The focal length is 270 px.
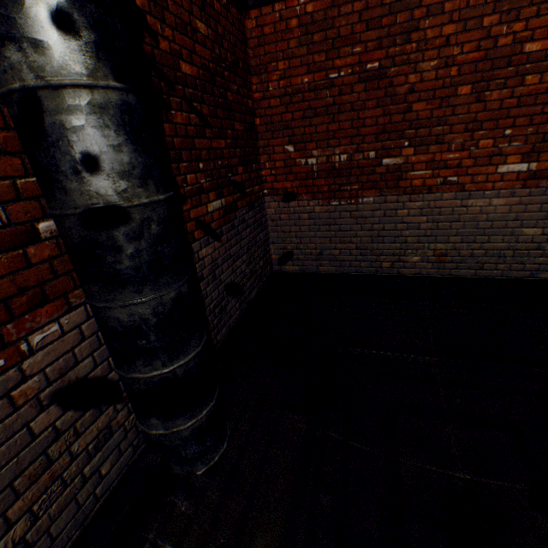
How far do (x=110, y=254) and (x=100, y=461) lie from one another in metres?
1.33

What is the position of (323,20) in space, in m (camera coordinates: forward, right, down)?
(3.26, 0.59, -3.01)

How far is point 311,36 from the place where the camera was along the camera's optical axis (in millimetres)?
3357

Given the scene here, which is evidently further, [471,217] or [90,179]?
[471,217]

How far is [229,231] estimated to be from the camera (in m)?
3.23

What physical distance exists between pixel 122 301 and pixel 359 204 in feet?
11.3

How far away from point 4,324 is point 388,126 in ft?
13.4

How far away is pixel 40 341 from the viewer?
136 cm

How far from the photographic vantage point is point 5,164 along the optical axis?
1.21 meters

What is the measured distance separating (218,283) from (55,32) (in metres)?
2.24

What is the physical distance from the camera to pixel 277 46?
138 inches

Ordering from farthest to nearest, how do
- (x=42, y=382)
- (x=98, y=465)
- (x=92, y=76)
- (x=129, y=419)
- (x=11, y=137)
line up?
1. (x=129, y=419)
2. (x=98, y=465)
3. (x=42, y=382)
4. (x=11, y=137)
5. (x=92, y=76)

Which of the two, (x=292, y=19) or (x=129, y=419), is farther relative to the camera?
(x=292, y=19)

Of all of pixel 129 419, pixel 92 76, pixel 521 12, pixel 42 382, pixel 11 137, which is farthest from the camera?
pixel 521 12

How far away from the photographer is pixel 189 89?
2428 mm

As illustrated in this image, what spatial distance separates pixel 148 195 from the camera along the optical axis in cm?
141

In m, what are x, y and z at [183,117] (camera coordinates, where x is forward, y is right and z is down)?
(2.36, -0.78, -1.35)

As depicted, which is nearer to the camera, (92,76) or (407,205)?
(92,76)

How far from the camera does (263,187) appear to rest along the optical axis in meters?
4.23

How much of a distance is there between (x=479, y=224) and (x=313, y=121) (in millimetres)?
2612

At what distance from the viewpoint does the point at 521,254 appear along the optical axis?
363cm

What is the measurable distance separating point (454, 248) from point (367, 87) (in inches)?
95.5

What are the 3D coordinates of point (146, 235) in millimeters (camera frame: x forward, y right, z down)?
(1434, -665, -199)
